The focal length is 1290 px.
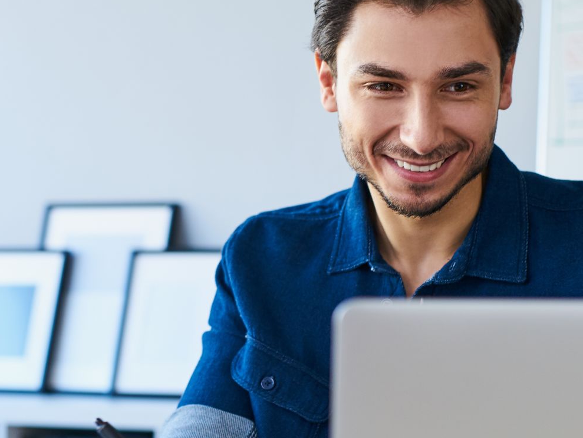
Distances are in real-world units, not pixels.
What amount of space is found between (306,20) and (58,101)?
2.03 ft

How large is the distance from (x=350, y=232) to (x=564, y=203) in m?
0.24

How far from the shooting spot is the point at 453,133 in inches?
55.2

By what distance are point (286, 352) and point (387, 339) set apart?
0.71 metres

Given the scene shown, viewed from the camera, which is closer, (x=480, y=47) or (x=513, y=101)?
(x=480, y=47)

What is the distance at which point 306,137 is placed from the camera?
282 cm

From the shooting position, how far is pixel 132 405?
2.54 meters

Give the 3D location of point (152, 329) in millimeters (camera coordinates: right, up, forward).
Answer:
(-300, -237, 2770)

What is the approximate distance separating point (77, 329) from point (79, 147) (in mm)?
428

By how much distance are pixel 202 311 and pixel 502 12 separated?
1.42 m

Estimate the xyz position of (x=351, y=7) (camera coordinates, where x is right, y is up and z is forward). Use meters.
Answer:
(0.07, 0.23, 1.45)

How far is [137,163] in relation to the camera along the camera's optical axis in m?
2.94

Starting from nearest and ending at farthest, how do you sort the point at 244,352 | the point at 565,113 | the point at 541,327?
the point at 541,327 → the point at 244,352 → the point at 565,113

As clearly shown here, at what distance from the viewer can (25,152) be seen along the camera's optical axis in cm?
303

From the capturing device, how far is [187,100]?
2.91 m

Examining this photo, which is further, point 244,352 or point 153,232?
point 153,232

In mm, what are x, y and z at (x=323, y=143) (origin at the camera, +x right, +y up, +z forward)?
(68, 162, 2808)

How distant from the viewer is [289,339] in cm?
142

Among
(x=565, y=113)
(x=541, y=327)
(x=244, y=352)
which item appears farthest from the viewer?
(x=565, y=113)

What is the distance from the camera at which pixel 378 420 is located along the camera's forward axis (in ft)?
2.30

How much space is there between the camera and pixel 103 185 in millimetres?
2967

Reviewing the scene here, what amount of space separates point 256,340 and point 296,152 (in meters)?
1.45

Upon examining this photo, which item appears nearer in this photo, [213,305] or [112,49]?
[213,305]
